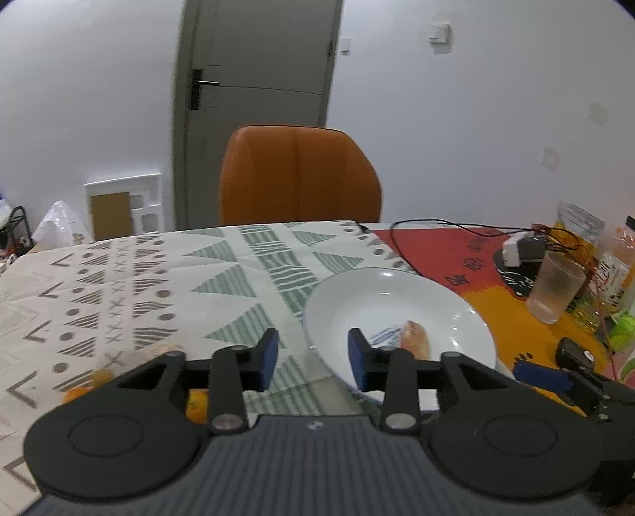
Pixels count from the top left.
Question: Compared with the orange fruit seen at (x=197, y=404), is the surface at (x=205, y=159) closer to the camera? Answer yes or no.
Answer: no

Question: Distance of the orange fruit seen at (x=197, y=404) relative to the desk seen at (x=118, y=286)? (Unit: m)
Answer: ~0.225 meters

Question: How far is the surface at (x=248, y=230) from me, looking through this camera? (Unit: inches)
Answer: ~19.3 inches

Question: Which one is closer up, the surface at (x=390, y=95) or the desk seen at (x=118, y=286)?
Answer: the desk seen at (x=118, y=286)

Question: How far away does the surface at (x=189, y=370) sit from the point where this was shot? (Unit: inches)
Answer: ~3.4 inches

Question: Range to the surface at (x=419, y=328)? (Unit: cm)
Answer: ~29.7 centimeters

